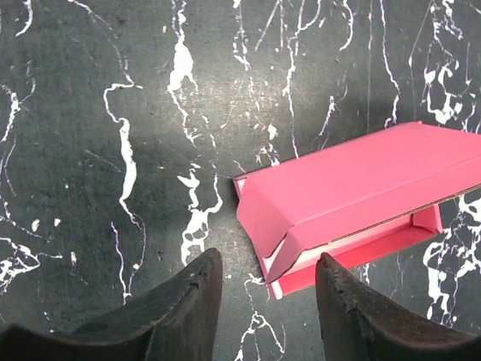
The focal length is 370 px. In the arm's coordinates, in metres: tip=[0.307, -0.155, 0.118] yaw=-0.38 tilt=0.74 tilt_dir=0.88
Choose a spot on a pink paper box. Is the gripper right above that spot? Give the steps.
Pink paper box: at (344, 202)
Where the gripper would land: (247, 231)
Offset right in the picture ≈ 0.037 m
Offset up in the picture ≈ 0.018 m
Picture right, in the arm's axes = (cos(yaw), sin(yaw)) = (cos(-0.38), sin(-0.38)) = (0.929, -0.371)
Picture up, in the arm's axes = (-sin(yaw), cos(yaw)) = (0.371, 0.929)
Move = offset right × picture right + offset up × picture up = 0.037 × (0.929, -0.371) + 0.018 × (0.371, 0.929) = (0.041, 0.003) m
Target = tip + move = (0.307, -0.155) + (0.041, 0.003) = (0.348, -0.152) m
Distance to move = √(0.041² + 0.003²) = 0.041 m
Lined up (within 0.02 m)? 0.041 ≥ 0.02, so no
